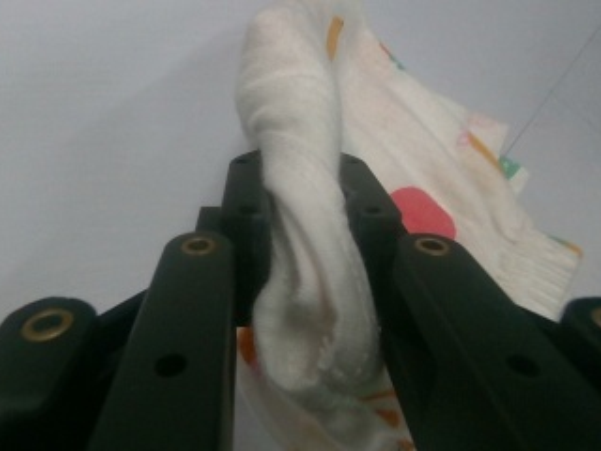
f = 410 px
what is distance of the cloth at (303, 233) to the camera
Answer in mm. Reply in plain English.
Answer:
In camera coordinates, the cloth at (303, 233) has a depth of 90mm.
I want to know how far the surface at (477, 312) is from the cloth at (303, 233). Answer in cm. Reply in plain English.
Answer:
The estimated distance from the cloth at (303, 233) to the surface at (477, 312) is 3.8cm.
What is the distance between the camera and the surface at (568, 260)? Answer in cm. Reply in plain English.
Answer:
Measured from the camera, the surface at (568, 260) is 17.7cm away.
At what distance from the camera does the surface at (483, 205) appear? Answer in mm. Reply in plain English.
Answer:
The surface at (483, 205) sits 159mm from the camera.
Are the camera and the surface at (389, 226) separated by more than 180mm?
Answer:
nope
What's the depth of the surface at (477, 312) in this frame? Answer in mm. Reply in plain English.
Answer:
The surface at (477, 312) sits 66mm from the camera.
